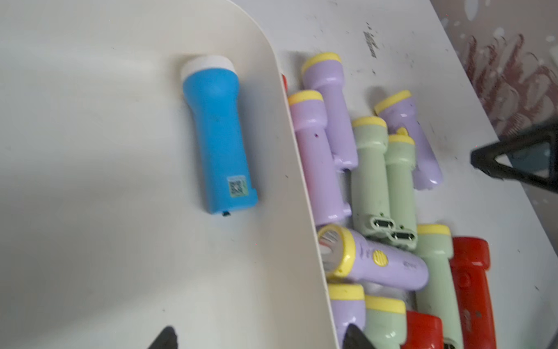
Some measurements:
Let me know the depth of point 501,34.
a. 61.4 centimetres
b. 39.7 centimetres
a
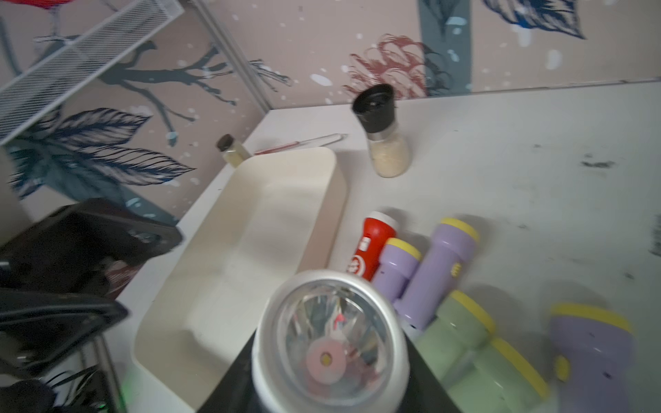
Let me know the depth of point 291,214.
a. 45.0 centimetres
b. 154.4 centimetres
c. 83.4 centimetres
a
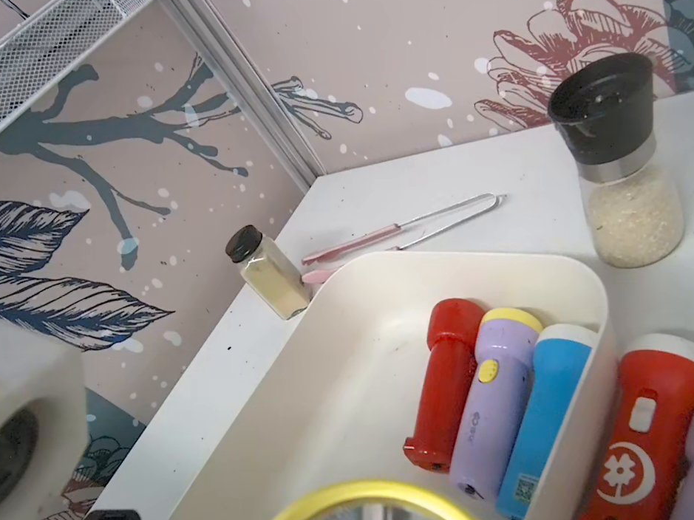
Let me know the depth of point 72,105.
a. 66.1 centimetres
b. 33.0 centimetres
a
